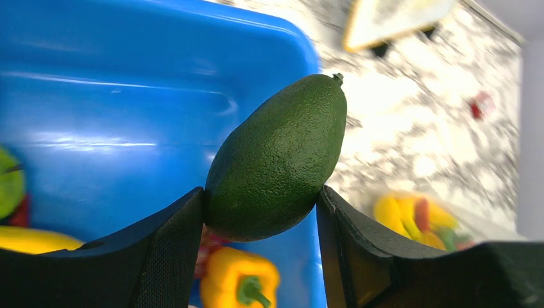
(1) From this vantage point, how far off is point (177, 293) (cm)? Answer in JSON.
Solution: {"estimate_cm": 9.4}
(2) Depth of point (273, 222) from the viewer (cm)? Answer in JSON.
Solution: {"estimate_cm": 12.6}
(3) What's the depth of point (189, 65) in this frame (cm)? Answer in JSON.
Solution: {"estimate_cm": 27.2}
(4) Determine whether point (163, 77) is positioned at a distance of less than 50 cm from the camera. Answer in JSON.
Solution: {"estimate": true}
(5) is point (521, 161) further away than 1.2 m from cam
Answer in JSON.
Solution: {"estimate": false}
